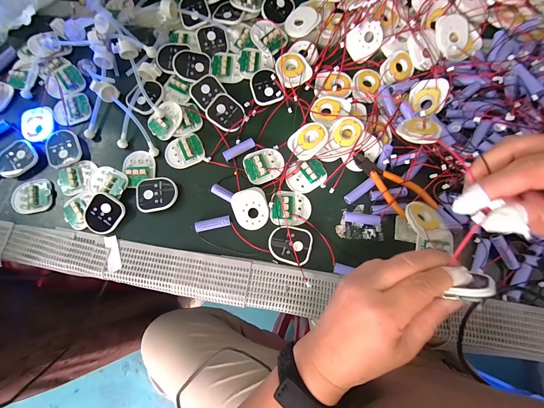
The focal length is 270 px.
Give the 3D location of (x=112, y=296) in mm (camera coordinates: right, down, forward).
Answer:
(-358, 207, 602)

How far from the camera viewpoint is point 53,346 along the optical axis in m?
0.463

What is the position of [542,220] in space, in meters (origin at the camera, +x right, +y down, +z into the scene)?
(0.166, 0.010, 0.165)

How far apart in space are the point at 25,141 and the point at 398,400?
0.576 meters

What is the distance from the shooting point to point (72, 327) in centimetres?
50.7

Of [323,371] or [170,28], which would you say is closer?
[323,371]

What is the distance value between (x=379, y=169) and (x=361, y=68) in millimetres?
176

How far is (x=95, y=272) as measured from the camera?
1.238 ft

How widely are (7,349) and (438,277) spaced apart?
1.934 ft

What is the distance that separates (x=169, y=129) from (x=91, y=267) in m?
0.229

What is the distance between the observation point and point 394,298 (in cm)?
18.6

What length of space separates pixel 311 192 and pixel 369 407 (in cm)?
25.4

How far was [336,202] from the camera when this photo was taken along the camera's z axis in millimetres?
396

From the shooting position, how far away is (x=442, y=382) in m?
0.228

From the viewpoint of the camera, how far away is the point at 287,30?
1.449ft

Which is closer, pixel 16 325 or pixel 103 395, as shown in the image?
pixel 16 325

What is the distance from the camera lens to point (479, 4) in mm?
415

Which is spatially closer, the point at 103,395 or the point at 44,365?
the point at 44,365

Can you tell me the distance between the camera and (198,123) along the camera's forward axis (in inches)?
16.50

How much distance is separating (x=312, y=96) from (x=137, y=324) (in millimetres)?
667

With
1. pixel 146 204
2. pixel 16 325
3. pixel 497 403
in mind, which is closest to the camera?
pixel 497 403

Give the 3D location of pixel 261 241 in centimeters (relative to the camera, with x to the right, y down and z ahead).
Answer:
(-1.5, 5.4, 38.3)

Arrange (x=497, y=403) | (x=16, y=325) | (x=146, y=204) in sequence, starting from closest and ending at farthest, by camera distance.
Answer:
(x=497, y=403) → (x=146, y=204) → (x=16, y=325)
